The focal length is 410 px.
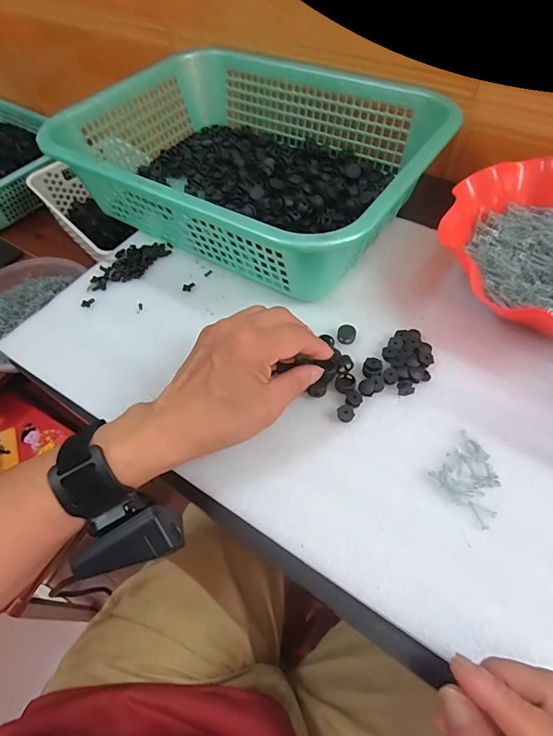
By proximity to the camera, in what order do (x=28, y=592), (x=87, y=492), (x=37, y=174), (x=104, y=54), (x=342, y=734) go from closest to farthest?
1. (x=87, y=492)
2. (x=342, y=734)
3. (x=28, y=592)
4. (x=37, y=174)
5. (x=104, y=54)

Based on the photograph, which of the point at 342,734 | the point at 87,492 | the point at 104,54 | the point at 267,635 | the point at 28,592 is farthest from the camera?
the point at 104,54

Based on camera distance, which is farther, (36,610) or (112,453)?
(36,610)

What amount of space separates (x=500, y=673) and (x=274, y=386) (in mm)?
204

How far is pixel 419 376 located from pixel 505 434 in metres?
0.080

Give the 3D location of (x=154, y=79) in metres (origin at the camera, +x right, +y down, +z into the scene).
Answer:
(-0.160, -0.377, 0.536)

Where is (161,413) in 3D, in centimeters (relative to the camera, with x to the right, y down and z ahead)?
(-7.7, 3.0, 27.3)

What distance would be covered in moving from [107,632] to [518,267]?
0.516 m

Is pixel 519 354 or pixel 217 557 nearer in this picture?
pixel 519 354

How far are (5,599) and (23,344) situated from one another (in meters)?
0.234

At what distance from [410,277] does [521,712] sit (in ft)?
1.165

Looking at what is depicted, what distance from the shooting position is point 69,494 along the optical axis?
0.834ft

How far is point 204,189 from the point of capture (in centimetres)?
51.1

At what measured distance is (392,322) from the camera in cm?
39.9

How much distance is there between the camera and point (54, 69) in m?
1.173

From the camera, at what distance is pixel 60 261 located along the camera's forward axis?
0.782 metres

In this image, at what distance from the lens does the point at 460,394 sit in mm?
350

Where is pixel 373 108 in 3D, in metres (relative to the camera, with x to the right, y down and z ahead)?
(0.116, -0.310, 0.492)

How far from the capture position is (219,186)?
50.7 cm

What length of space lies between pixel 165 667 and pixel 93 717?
0.200ft

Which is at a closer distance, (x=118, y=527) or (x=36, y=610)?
(x=118, y=527)

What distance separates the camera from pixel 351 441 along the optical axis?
13.10 inches

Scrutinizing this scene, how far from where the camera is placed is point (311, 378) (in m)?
0.319
